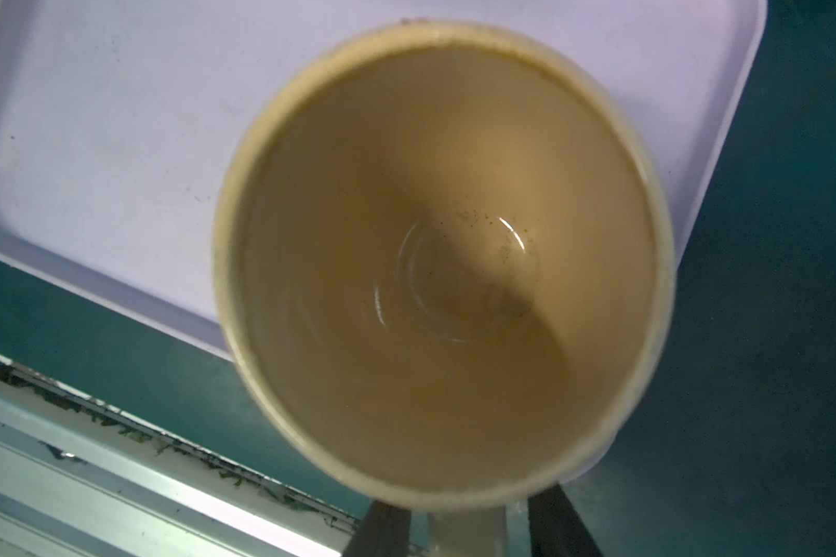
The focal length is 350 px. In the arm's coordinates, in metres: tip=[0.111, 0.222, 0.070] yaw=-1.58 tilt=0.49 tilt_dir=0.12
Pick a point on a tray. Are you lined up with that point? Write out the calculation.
Tray: pixel (115, 94)
Where the gripper would land: (457, 484)
Offset right in the picture: about -0.162 m
Offset up in the picture: about 0.135 m
Picture right, in the arm's axes = (cos(yaw), sin(yaw)) = (cos(-1.58), sin(-1.58)) = (-0.009, -1.000)
Picture up, in the arm's axes = (-sin(yaw), cos(yaw)) = (1.000, -0.009)
Move = offset right * picture right + offset up * picture up = -0.162 * (-0.009, -1.000) + 0.135 * (1.000, -0.009) = (0.136, 0.161) m
New position = tip + move = (0.111, 0.222) + (0.136, 0.161) = (0.247, 0.383) m
Distance to move = sqrt(0.136^2 + 0.161^2) = 0.211 m
Lined up (within 0.02 m)? 0.211 >= 0.02, so no
